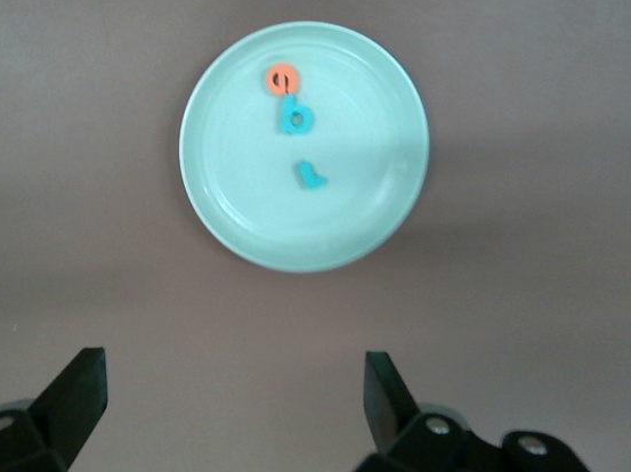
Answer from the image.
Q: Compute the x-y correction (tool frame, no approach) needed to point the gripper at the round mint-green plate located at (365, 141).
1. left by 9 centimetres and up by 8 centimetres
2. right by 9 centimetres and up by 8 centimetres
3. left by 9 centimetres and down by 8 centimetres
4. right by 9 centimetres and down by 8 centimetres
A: 2
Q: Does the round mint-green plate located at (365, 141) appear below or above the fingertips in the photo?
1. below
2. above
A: 2
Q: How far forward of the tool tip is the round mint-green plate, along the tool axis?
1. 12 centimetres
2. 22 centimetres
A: 2
